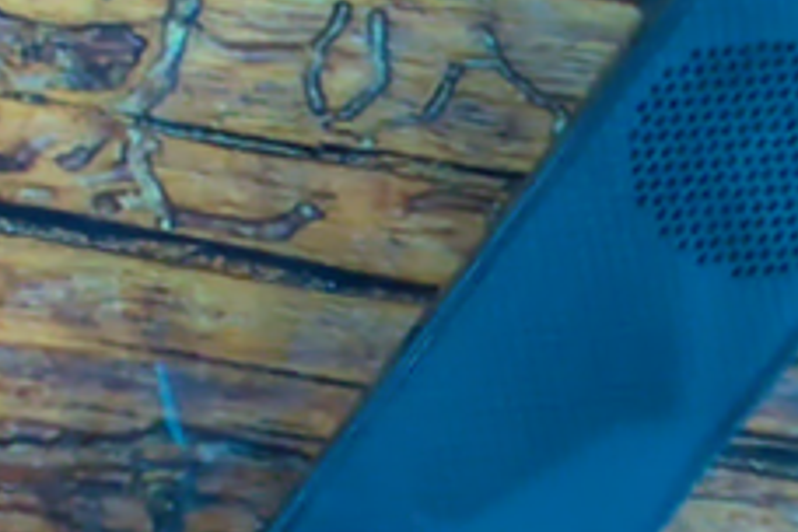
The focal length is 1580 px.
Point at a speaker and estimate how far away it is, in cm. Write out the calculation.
Position in the image: (796, 89)
Edge pixels: (508, 209), (758, 401)
Size in the image = √((758 − 508)² + (401 − 209)²) = 315 px
Actual size ≈ 5.9 cm
Distance from the camera = focal length × actual size ÷ size in the image = 1580 × 5.9 ÷ 315 = 29.6 cm
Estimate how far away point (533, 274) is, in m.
0.293
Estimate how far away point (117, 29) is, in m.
0.335
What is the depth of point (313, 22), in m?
0.337
